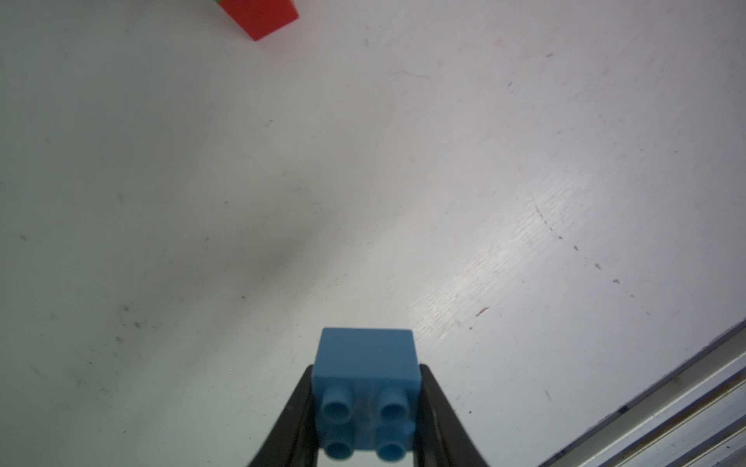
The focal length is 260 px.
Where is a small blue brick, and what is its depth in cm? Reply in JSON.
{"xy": [366, 378], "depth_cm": 7.3}
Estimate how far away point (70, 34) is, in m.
0.17
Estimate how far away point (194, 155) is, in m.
0.18
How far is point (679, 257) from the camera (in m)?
0.17
